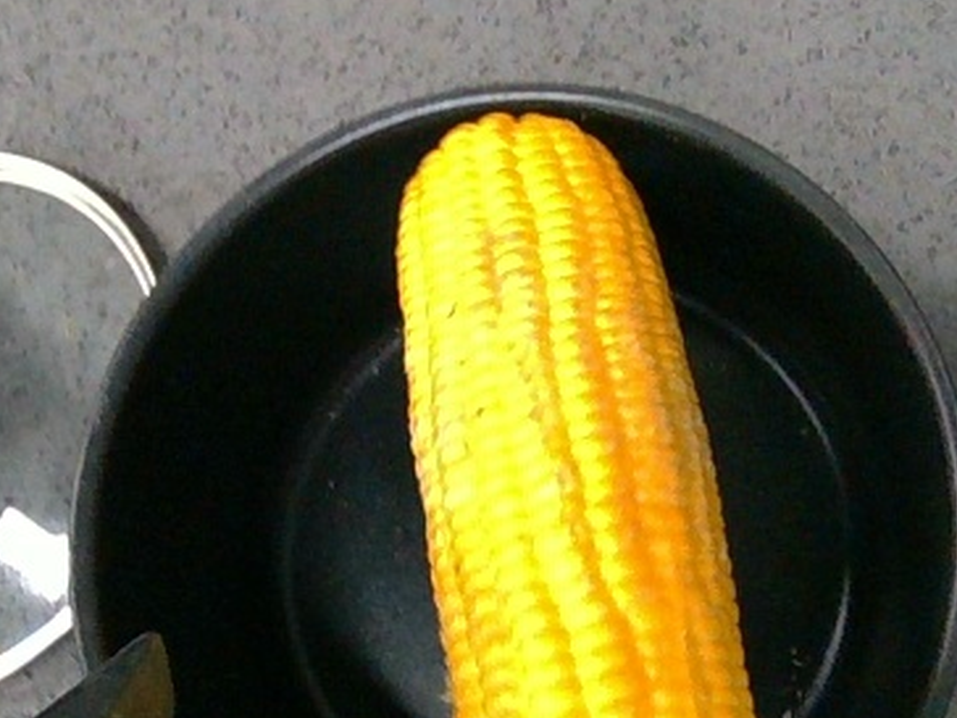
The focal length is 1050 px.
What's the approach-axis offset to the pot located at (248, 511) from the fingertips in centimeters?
The pot located at (248, 511) is 14.6 cm ahead.
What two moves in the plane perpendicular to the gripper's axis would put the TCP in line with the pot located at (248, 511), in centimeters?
You'd move 7.3 cm to the left and 8.4 cm down.
